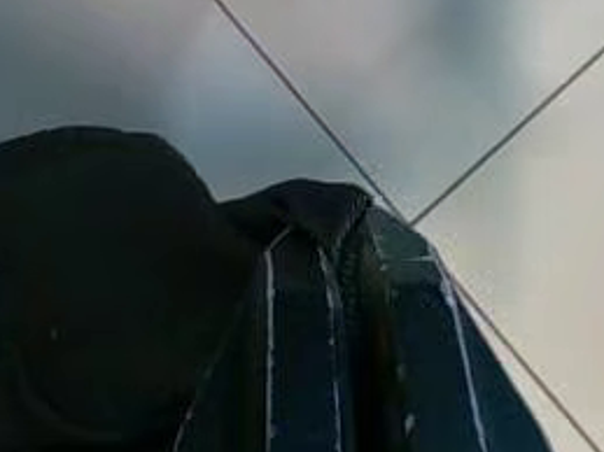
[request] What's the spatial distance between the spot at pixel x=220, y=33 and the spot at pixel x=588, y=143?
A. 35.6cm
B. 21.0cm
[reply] A
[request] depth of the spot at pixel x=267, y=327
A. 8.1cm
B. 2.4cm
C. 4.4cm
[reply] A
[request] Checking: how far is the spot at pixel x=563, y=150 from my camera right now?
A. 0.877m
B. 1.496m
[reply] A
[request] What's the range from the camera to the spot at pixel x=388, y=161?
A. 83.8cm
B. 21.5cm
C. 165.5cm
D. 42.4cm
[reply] A
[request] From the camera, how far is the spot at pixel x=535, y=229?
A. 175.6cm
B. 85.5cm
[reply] B
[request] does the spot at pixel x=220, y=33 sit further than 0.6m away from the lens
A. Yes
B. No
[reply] A
